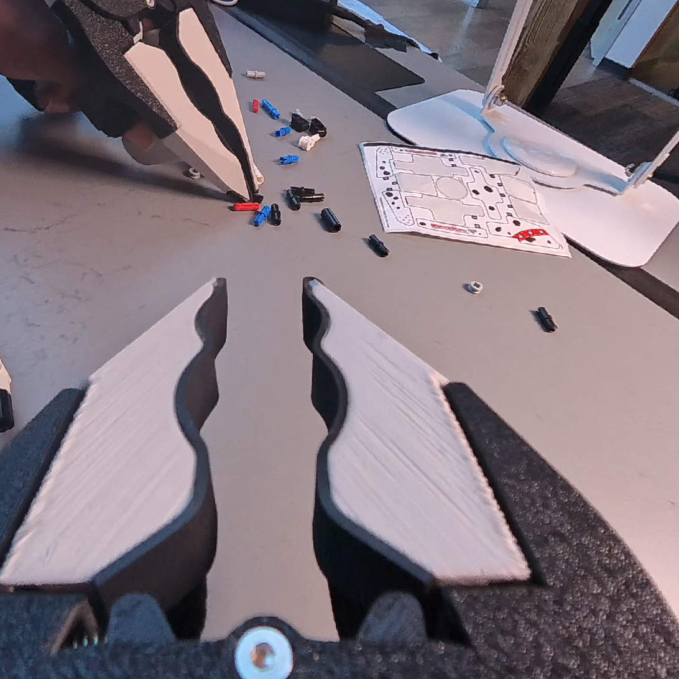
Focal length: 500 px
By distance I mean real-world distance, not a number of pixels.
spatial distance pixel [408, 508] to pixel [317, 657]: 1.0 in.
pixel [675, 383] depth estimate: 12.1 in.
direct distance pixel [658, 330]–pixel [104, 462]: 13.7 in.
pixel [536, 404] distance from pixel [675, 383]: 3.8 in.
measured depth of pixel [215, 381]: 4.2 in.
